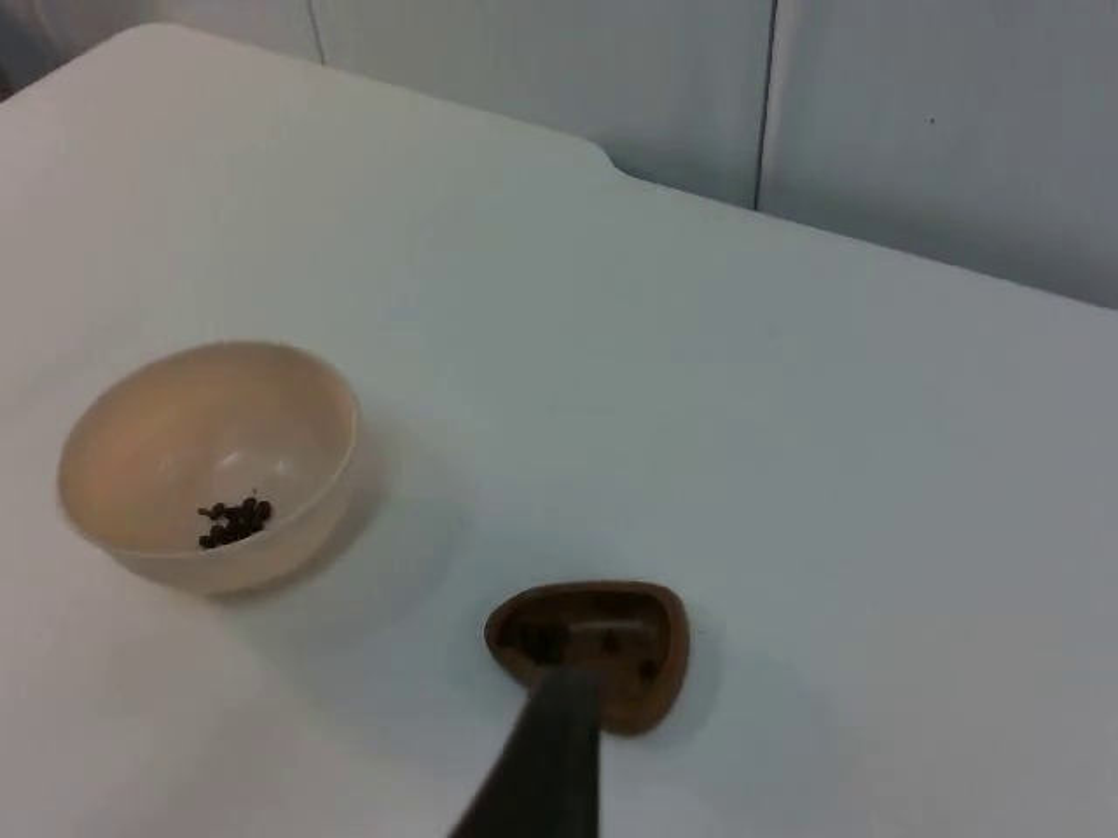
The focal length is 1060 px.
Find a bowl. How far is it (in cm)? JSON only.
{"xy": [205, 439], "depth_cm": 58.5}
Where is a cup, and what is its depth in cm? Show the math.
Location: (643, 650)
Endpoints: (493, 658), (689, 658)
Size in pixels = 689 - 493 = 196 px
Physical size: about 8.9 cm
Depth = focal length * physical size / size in pixels = 1060 * 8.9 / 196 = 48.1 cm
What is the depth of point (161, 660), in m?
0.516
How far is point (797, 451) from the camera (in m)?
0.584
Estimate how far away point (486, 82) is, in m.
0.821
